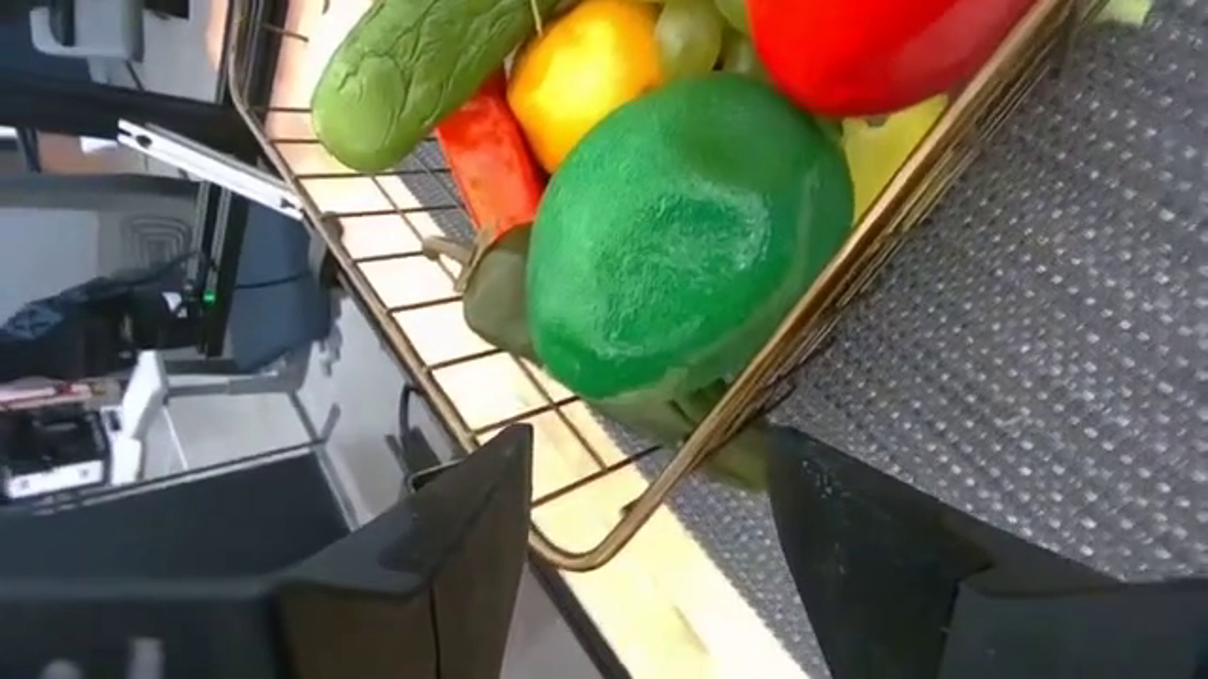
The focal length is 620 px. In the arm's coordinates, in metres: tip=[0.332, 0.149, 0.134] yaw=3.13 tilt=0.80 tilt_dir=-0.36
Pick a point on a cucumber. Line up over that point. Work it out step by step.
Cucumber: at (421, 49)
Spot straight below the gripper: (716, 428)
Gap right in the picture ≈ -0.080 m
Gap up in the picture ≈ 0.087 m
Picture right, in the arm's axes = (cos(yaw), sin(yaw)) = (cos(3.13), sin(3.13)) = (-1.000, 0.012)
Picture up, in the arm's axes = (-sin(yaw), cos(yaw)) = (-0.012, -1.000)
Move = gap right * picture right + gap up * picture up = -0.080 * (-1.000, 0.012) + 0.087 * (-0.012, -1.000) = (0.079, -0.088) m
Goal = tip + move = (0.332, 0.149) + (0.079, -0.088) = (0.411, 0.061) m
Distance to move = sqrt(0.079^2 + (-0.088)^2) = 0.118 m
Lined up already (within 0.02 m)? 0.118 >= 0.02, so no
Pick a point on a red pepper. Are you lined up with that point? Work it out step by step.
Red pepper: at (480, 134)
Spot straight below the gripper: (716, 428)
Gap right in the picture ≈ -0.096 m
Gap up in the picture ≈ 0.073 m
Picture right, in the arm's axes = (cos(yaw), sin(yaw)) = (cos(3.13), sin(3.13)) = (-1.000, 0.012)
Picture up, in the arm's axes = (-sin(yaw), cos(yaw)) = (-0.012, -1.000)
Move = gap right * picture right + gap up * picture up = -0.096 * (-1.000, 0.012) + 0.073 * (-0.012, -1.000) = (0.095, -0.074) m
Goal = tip + move = (0.332, 0.149) + (0.095, -0.074) = (0.427, 0.075) m
Distance to move = sqrt(0.095^2 + (-0.074)^2) = 0.120 m
Lined up (within 0.02 m)? 0.120 >= 0.02, so no
